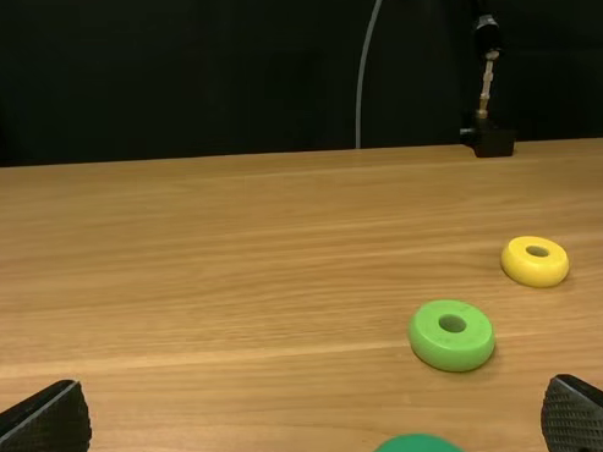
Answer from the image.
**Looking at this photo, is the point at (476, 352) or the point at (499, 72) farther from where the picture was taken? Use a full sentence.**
When the point at (476, 352) and the point at (499, 72) are compared by camera distance, the farther is the point at (499, 72).

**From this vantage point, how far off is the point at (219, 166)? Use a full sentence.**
Relative to the camera, the point at (219, 166) sits at a depth of 58.0 centimetres.

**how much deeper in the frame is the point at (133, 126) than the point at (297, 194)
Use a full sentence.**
With the point at (297, 194) set to zero depth, the point at (133, 126) sits at 16.1 centimetres.

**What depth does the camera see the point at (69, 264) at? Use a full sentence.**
The distance from the camera to the point at (69, 264) is 40.4 centimetres.

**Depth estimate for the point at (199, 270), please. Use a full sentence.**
The estimated depth of the point at (199, 270) from the camera is 39.1 centimetres.

